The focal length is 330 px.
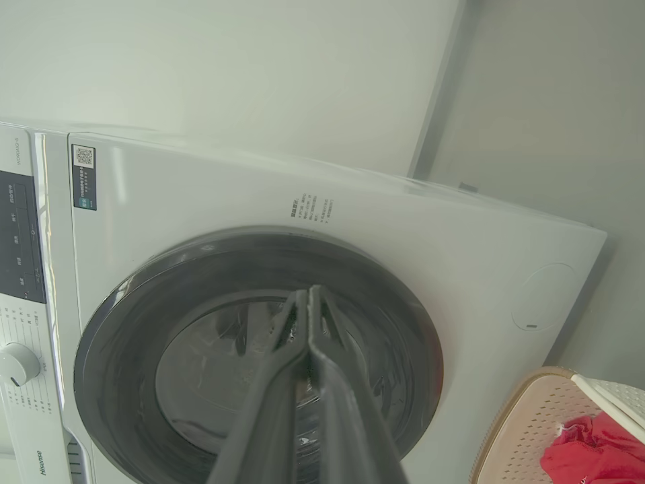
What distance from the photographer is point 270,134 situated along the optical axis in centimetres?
90.1

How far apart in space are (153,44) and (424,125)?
72.7 cm

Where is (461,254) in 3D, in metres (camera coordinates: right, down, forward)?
(0.182, 0.016, 0.444)

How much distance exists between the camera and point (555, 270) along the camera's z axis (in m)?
0.492

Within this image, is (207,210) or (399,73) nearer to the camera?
(207,210)

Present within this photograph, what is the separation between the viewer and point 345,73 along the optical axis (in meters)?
0.887

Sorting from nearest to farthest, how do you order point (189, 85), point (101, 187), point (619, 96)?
point (101, 187) → point (619, 96) → point (189, 85)

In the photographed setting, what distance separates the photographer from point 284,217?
36.7cm

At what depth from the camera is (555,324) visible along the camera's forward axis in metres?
0.527

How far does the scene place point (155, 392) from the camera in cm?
41.3

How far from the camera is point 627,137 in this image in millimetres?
450

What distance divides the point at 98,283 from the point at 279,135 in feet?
2.171

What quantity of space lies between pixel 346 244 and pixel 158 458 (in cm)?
38.6

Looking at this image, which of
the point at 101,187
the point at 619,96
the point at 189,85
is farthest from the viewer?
the point at 189,85

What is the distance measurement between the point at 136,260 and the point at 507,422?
0.547 metres

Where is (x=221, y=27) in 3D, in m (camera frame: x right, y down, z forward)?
(-0.242, -0.511, 0.808)

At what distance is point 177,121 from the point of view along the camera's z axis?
2.792 ft

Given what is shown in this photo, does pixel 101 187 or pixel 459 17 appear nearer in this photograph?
pixel 101 187

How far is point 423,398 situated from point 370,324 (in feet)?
0.592

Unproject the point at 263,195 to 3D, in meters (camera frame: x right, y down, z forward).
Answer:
(-0.064, -0.049, 0.355)

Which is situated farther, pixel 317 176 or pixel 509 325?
pixel 509 325

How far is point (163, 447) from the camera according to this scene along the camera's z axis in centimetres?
42.5

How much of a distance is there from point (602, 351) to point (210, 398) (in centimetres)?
58.3
